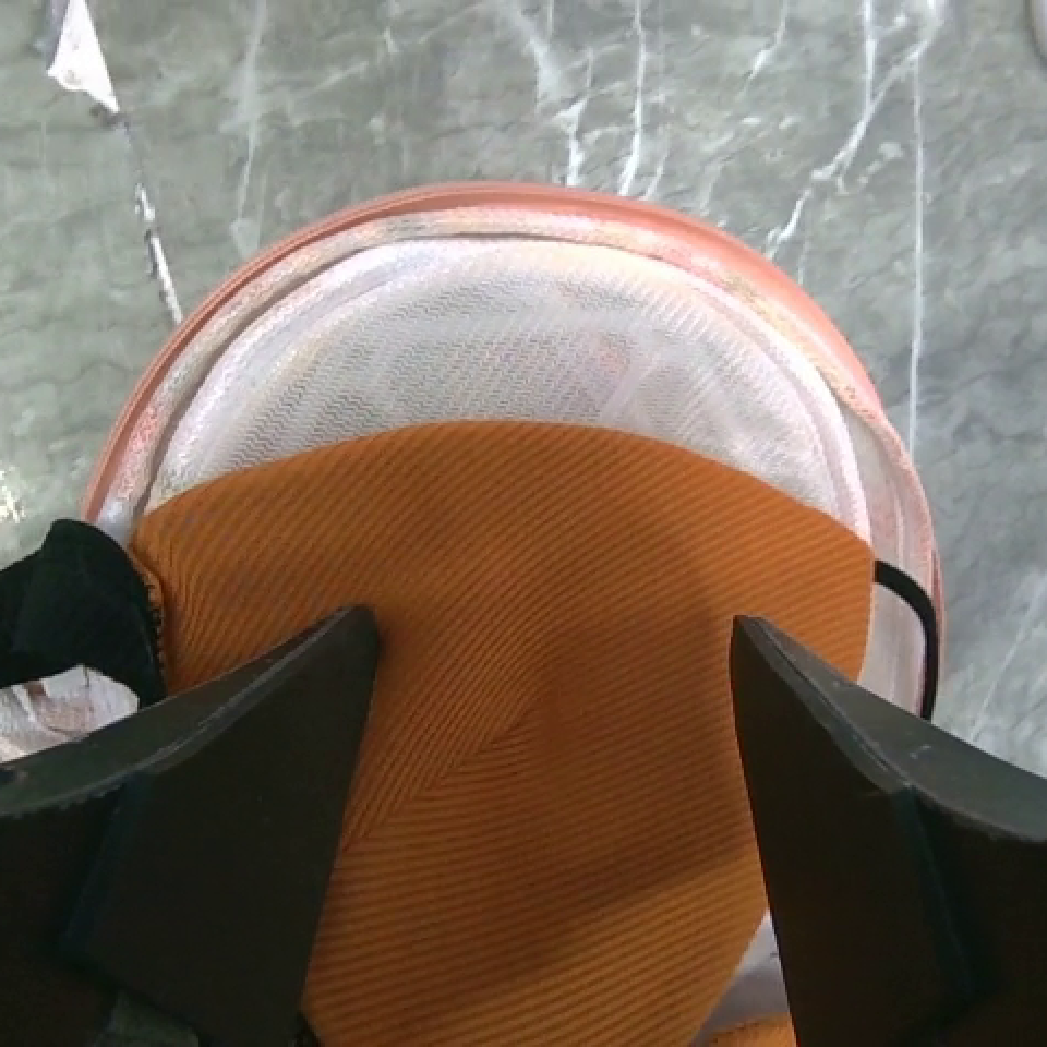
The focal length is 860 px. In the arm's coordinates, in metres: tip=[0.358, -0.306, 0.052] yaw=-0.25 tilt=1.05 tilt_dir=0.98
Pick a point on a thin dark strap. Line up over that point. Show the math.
Thin dark strap: pixel (66, 609)
Going straight down, the gripper lands at: (537, 629)
Offset right in the image ≈ -0.073 m
Offset up in the image ≈ 0.003 m
Image right, in the arm's axes = (cos(yaw), sin(yaw)) = (cos(-0.25), sin(-0.25)) = (0.969, -0.247)
Image up, in the arm's axes = (-sin(yaw), cos(yaw)) = (0.247, 0.969)
Move = offset right · image right + offset up · image up = -0.073 · (0.969, -0.247) + 0.003 · (0.247, 0.969) = (-0.070, 0.021) m
Goal = tip + move = (0.358, -0.306) + (-0.070, 0.021) = (0.288, -0.285) m
Distance to move = √((-0.070)² + 0.021²) = 0.073 m
Lined up before the move (within 0.02 m)? 0.073 ≥ 0.02, so no
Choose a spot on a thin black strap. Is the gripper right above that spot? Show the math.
Thin black strap: pixel (895, 579)
Going straight down, the gripper lands at: (537, 629)
Offset right in the image ≈ 0.088 m
Offset up in the image ≈ 0.010 m
Image right, in the arm's axes = (cos(yaw), sin(yaw)) = (cos(-0.25), sin(-0.25)) = (0.969, -0.247)
Image up, in the arm's axes = (-sin(yaw), cos(yaw)) = (0.247, 0.969)
Move = offset right · image right + offset up · image up = 0.088 · (0.969, -0.247) + 0.010 · (0.247, 0.969) = (0.088, -0.012) m
Goal = tip + move = (0.358, -0.306) + (0.088, -0.012) = (0.446, -0.318) m
Distance to move = √(0.088² + (-0.012)²) = 0.089 m
Lined up (within 0.02 m)? 0.089 ≥ 0.02, so no
